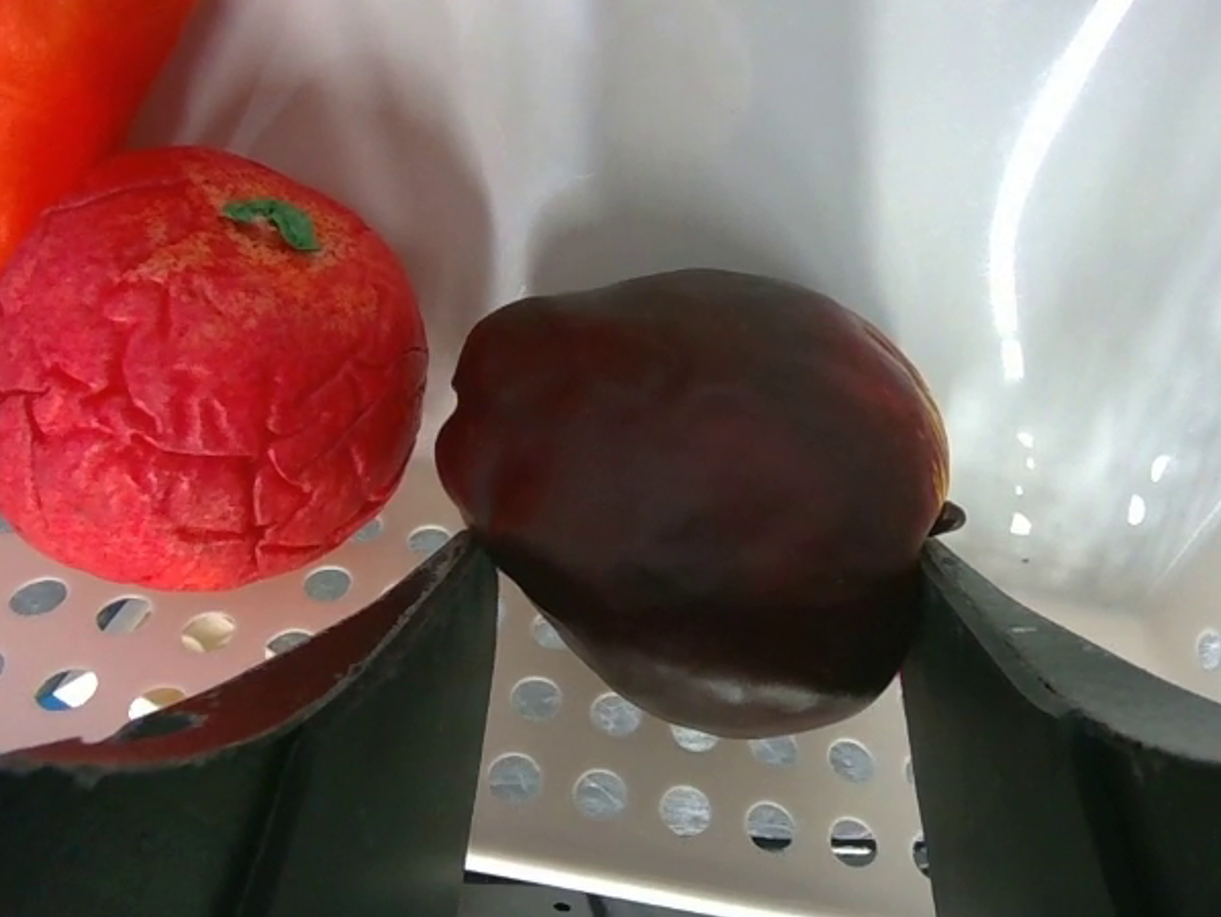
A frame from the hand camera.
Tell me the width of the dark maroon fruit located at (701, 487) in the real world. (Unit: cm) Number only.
7.1
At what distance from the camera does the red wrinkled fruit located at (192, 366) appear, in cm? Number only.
11.7
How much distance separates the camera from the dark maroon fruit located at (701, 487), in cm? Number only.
11.7
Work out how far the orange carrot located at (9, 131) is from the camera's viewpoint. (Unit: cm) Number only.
12.9
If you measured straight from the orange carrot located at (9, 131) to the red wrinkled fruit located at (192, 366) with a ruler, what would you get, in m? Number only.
0.051
